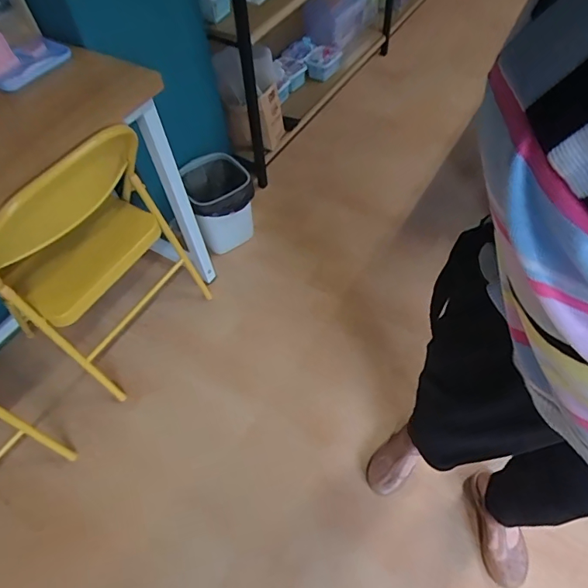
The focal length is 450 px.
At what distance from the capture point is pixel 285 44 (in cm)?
198.1

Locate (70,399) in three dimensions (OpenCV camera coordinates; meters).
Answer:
(-0.686, 0.326, 1.376)

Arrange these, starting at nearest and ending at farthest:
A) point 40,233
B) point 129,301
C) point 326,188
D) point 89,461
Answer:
point 40,233 → point 89,461 → point 129,301 → point 326,188

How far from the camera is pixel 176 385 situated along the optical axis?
1.36 meters

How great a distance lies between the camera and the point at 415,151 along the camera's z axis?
6.926 ft

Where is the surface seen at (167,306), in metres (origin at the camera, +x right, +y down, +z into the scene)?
(-0.427, 0.043, 1.507)

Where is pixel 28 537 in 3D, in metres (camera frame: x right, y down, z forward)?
(-0.691, 0.633, 1.160)

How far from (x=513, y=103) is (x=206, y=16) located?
152.2cm

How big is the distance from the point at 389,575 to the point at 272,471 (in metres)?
0.38

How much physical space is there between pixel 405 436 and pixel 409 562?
0.974ft

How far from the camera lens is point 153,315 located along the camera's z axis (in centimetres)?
148.7

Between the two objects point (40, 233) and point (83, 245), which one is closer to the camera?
point (40, 233)

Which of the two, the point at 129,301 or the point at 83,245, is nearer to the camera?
the point at 83,245

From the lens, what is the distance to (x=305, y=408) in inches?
50.96

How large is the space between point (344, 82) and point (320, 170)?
1.723ft

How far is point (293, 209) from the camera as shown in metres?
1.89

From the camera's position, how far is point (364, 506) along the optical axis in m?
1.15

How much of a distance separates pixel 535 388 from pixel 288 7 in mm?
1686

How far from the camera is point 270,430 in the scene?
1.27 meters

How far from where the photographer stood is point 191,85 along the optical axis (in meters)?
1.45

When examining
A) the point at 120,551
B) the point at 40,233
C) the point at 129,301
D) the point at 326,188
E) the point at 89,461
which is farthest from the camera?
the point at 326,188

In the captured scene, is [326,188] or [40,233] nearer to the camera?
[40,233]

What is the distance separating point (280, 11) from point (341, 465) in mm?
1473
